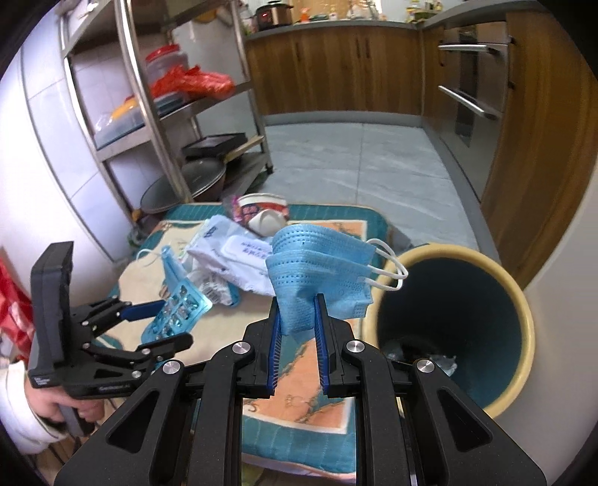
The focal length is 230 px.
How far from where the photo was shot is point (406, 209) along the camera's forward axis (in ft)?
2.491

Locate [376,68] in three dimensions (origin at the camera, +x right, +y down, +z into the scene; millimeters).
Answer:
(504, -1175, 1105)

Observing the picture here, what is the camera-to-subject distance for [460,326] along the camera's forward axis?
0.337 metres

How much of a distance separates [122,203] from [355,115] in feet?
4.984

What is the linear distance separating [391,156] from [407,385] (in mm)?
1196

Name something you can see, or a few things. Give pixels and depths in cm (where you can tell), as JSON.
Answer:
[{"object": "folded blue face mask", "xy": [318, 269], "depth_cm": 12.8}, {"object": "yellow-rimmed bin", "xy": [520, 299]}]

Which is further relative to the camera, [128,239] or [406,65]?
[406,65]

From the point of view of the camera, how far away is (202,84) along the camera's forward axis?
0.482 m

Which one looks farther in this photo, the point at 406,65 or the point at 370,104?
the point at 370,104

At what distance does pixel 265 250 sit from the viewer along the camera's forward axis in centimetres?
34.3

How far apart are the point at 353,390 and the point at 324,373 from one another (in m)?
0.012

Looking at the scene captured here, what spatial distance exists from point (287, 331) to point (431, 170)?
1.107 meters

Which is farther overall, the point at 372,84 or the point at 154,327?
the point at 372,84

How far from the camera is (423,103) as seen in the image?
1.182 meters

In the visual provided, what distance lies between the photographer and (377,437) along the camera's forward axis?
0.128 ft

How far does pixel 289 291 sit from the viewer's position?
0.121 meters

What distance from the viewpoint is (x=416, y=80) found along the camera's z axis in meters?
1.078

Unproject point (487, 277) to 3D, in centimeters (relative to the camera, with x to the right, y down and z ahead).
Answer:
(28.8, 4.6, 26.4)
